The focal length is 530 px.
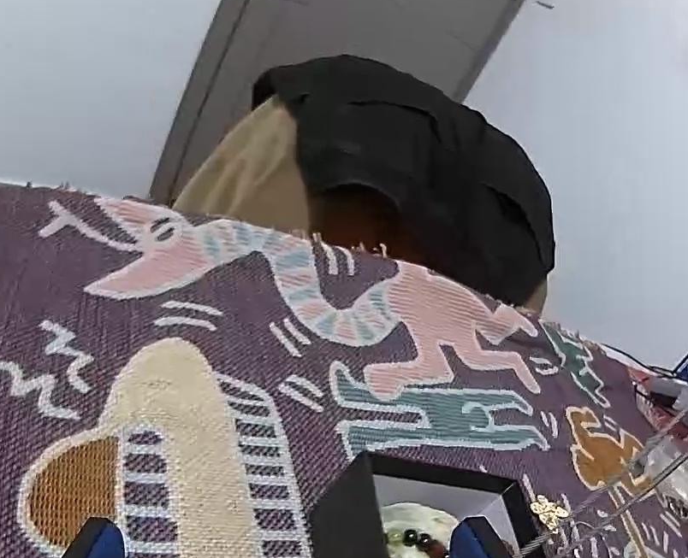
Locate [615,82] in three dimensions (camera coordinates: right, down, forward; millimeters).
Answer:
(753, -576, 1258)

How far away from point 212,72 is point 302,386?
140.4 centimetres

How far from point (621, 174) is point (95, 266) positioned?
127.9cm

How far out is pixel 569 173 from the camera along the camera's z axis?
136.7 cm

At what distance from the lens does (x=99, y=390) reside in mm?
254

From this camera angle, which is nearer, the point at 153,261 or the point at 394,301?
the point at 153,261

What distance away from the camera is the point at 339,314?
1.407 ft

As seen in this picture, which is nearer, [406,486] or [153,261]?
[406,486]

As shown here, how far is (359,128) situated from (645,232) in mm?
869

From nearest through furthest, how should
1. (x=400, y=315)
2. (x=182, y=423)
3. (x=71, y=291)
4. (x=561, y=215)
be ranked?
(x=182, y=423), (x=71, y=291), (x=400, y=315), (x=561, y=215)

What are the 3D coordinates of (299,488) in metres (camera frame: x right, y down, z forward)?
(-0.023, 0.113, 0.268)

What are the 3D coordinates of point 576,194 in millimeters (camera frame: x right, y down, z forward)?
(630, -251, 1332)

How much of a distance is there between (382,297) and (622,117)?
3.761 feet

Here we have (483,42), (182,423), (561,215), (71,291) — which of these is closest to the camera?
(182,423)

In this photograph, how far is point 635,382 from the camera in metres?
0.685

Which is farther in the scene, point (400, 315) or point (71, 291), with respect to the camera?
point (400, 315)

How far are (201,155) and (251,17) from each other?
486mm

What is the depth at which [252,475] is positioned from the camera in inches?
10.27

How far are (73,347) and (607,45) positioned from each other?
1.560 metres

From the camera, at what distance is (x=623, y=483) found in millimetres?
453

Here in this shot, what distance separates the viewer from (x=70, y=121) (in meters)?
1.425

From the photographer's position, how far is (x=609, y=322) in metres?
1.169

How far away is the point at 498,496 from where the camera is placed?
10.43 inches
